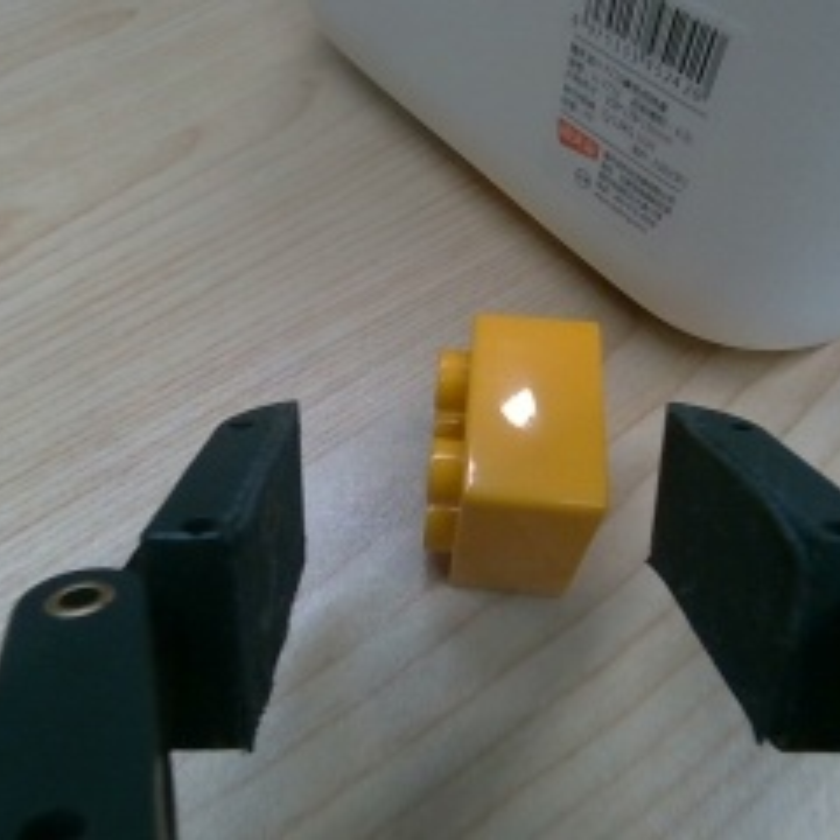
gripper aperture needed for the orange toy brick? Give it in centimetres.

About 2.4 centimetres.

Guess the length of the orange toy brick. Give it in centimetres.

About 4.1 centimetres.

Tell me how far it is between the orange toy brick located at <516, 470> and the barcode label located at <677, 43>. Give it in centimetres.

About 6.2 centimetres.

